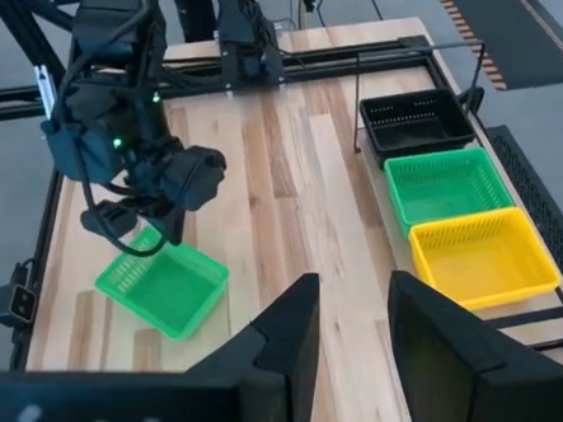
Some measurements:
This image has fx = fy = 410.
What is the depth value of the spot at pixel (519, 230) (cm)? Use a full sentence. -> The distance from the camera to the spot at pixel (519, 230) is 51.1 cm.
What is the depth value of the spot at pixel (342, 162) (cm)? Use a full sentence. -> The distance from the camera to the spot at pixel (342, 162) is 73.6 cm.
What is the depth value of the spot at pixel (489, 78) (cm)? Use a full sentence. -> The distance from the camera to the spot at pixel (489, 78) is 216.7 cm.
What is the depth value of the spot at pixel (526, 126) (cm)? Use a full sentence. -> The distance from the camera to the spot at pixel (526, 126) is 194.0 cm.
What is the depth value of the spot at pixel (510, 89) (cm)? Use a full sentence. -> The distance from the camera to the spot at pixel (510, 89) is 210.1 cm.
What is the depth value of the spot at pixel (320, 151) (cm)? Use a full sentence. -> The distance from the camera to the spot at pixel (320, 151) is 75.4 cm.
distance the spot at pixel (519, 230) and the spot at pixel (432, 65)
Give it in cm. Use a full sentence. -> A straight line from the spot at pixel (519, 230) to the spot at pixel (432, 65) would be 47.9 cm long.
